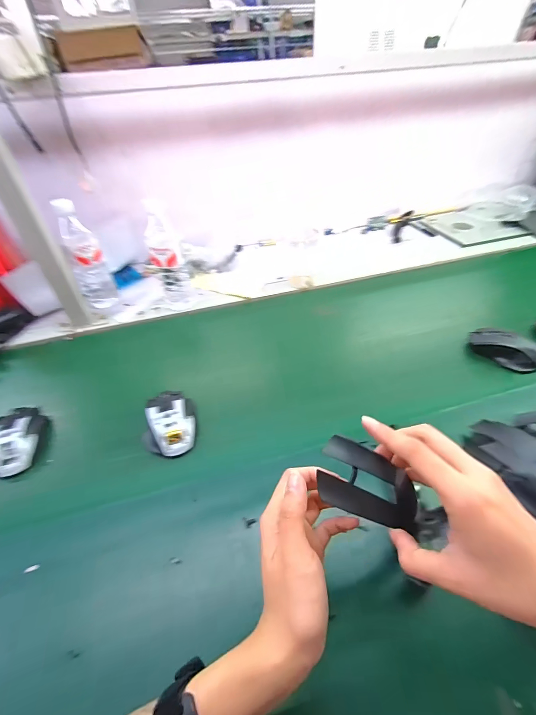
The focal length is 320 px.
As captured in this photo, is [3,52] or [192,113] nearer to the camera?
[3,52]

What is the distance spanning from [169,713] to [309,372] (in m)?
0.774

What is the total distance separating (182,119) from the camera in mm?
772

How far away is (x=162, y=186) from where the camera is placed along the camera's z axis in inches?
32.19

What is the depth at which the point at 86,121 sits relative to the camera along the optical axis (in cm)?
65.7

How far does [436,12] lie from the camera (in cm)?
88.7

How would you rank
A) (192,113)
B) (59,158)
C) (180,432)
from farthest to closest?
(192,113), (59,158), (180,432)

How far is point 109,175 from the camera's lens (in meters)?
0.727

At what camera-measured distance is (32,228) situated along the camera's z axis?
0.547m

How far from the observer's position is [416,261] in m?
0.880

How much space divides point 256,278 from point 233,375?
273 mm

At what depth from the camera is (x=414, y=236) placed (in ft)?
3.058

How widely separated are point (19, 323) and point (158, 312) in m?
0.316

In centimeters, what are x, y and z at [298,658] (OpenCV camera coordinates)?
(1.8, 18.3, 19.6)

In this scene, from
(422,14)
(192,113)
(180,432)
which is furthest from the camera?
(422,14)

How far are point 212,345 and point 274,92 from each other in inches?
25.98

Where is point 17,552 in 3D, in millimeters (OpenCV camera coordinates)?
(-371, 288, 477)

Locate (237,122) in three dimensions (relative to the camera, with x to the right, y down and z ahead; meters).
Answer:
(-0.077, -0.601, 0.822)

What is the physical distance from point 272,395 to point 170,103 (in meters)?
0.757

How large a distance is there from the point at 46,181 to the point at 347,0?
864mm

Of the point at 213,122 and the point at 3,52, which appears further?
the point at 213,122

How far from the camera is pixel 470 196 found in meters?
1.047

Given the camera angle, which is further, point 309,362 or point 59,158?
point 309,362
